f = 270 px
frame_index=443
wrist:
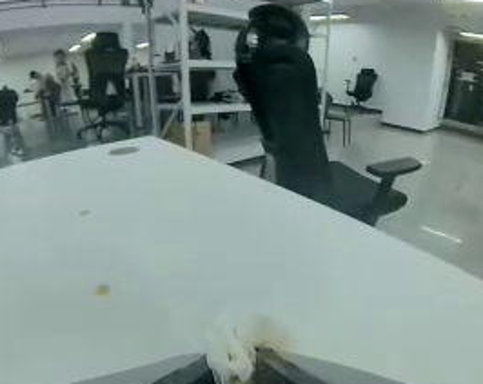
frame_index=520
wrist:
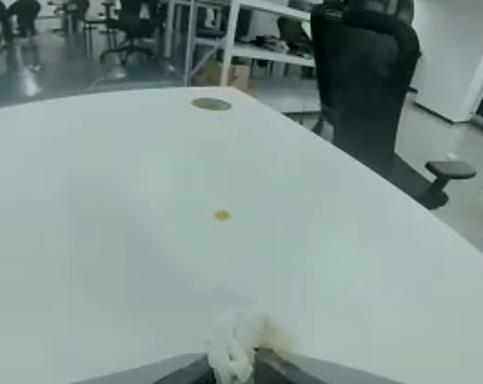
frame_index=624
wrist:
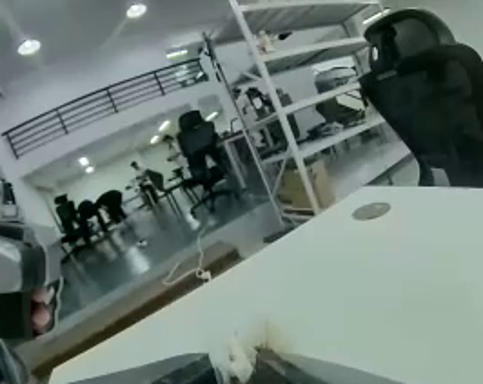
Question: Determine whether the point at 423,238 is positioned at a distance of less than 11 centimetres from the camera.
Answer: Nope.

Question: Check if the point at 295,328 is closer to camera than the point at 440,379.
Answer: Nope.

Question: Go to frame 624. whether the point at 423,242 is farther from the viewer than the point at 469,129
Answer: Nope.

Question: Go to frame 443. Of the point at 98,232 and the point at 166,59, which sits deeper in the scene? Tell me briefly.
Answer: I think the point at 166,59.

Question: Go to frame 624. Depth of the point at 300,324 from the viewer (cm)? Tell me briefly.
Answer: Maybe 22.8 centimetres.

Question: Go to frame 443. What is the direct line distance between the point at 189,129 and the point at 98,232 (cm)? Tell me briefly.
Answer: Looks like 201.7 centimetres.

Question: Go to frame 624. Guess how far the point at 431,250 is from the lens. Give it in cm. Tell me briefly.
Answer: Depth: 24.2 centimetres.

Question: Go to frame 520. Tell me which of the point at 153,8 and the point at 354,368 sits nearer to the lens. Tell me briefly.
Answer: Going with the point at 354,368.

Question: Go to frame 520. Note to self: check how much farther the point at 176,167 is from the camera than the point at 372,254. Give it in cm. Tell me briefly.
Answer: Depth difference is 5.7 centimetres.

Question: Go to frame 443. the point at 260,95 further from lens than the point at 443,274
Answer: Yep.

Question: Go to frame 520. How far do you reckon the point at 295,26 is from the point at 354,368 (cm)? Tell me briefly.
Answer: About 345.1 centimetres apart.

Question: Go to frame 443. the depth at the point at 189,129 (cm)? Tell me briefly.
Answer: Depth: 214.7 centimetres.

